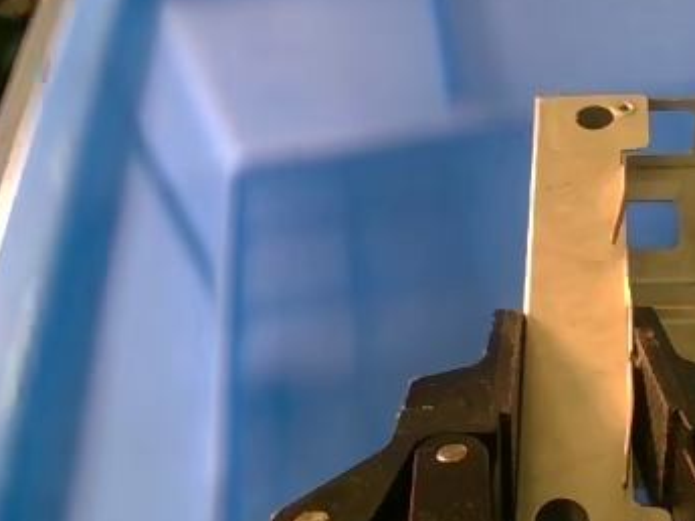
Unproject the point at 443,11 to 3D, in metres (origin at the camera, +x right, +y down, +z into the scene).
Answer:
(0.030, -0.076, 0.273)

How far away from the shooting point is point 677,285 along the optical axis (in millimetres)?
181

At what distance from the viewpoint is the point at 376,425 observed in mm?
224

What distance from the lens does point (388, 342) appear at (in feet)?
0.80

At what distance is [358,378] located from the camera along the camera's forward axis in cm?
23.6

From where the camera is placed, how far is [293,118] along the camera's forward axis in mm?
297

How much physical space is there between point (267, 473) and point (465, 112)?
13.8cm

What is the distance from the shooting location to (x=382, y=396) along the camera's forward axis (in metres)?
0.23

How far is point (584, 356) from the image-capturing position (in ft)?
0.50

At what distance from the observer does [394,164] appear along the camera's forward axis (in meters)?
0.29

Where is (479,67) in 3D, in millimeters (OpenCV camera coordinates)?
(43, -62, 285)

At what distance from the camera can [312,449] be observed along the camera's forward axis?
22.4 cm

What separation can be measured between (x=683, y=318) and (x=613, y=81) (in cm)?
13.3

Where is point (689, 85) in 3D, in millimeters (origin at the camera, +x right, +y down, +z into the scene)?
(116, -60, 287)

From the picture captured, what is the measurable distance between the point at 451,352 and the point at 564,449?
93 mm

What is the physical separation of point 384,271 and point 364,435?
0.186 ft
